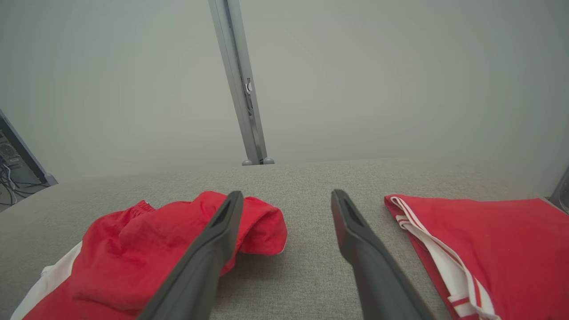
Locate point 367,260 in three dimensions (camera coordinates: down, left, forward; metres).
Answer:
(0.027, -0.027, 0.071)

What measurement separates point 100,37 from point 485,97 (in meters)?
1.089

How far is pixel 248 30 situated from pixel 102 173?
2.698 feet

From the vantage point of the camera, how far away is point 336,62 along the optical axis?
1.899 ft

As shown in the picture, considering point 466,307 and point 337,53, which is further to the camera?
point 337,53

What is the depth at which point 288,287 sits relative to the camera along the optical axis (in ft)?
0.703

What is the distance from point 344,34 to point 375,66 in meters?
0.116

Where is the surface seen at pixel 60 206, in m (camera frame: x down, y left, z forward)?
(0.057, 0.444, 0.417)

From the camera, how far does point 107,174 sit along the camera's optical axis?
0.891 meters

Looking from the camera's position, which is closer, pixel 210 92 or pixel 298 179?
pixel 298 179

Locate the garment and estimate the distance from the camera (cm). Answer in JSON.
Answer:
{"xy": [146, 248], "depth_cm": 22.7}

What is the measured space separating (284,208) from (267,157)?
0.470m

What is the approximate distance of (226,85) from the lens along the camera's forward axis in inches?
25.50

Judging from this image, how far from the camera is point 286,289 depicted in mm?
214

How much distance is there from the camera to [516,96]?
54.3 cm

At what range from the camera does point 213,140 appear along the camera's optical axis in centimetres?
74.6

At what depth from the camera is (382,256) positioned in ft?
0.230
